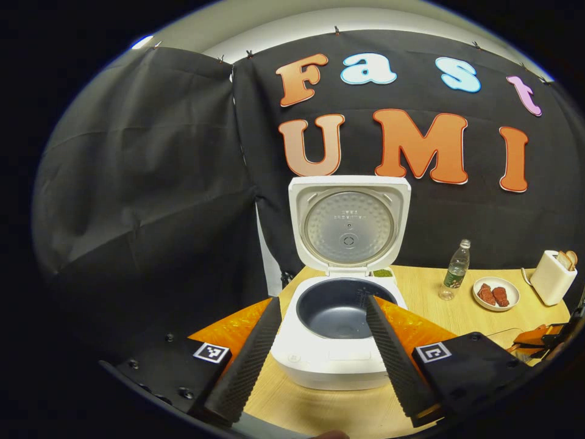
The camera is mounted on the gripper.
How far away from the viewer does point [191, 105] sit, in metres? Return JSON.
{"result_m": 0.647}

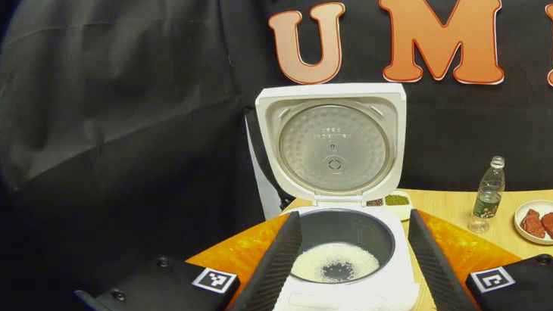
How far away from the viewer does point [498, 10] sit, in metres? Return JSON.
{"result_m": 0.299}

